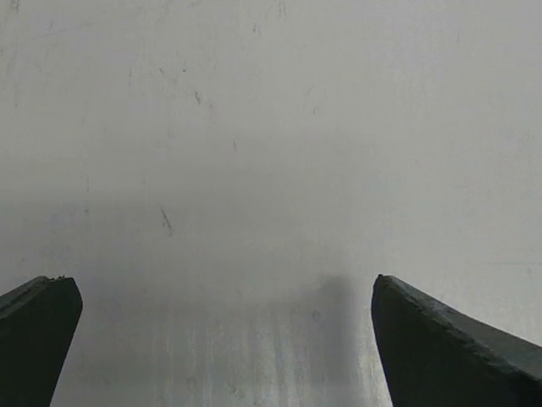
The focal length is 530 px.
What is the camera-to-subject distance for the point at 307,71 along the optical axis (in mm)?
195

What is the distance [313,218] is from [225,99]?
0.052 meters

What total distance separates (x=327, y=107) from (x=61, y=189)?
0.095 meters

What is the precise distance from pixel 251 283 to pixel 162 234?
0.032 meters

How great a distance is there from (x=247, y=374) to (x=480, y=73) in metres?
0.140

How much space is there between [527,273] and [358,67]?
0.091 meters

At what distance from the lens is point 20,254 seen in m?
0.159

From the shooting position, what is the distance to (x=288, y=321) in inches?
6.47

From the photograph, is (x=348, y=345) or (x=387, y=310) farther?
(x=348, y=345)

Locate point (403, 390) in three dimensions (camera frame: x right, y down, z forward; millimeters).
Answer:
(31, 44, 127)

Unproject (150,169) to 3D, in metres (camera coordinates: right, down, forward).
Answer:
(-0.040, -0.011, 0.174)

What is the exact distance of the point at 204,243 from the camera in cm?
16.9

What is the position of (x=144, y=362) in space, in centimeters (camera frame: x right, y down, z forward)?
(-3.8, 4.8, 15.4)

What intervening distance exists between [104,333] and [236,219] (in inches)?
2.15

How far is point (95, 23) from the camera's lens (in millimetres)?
189

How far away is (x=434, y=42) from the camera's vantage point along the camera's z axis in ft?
0.682

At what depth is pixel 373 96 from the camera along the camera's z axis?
19.5 cm

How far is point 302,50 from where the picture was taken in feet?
0.647

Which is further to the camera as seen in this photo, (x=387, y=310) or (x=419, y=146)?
(x=419, y=146)

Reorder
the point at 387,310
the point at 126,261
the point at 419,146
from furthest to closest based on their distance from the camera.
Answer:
the point at 419,146
the point at 126,261
the point at 387,310

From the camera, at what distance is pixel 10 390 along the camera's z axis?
10.2 cm

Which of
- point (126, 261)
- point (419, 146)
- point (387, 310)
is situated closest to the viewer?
point (387, 310)
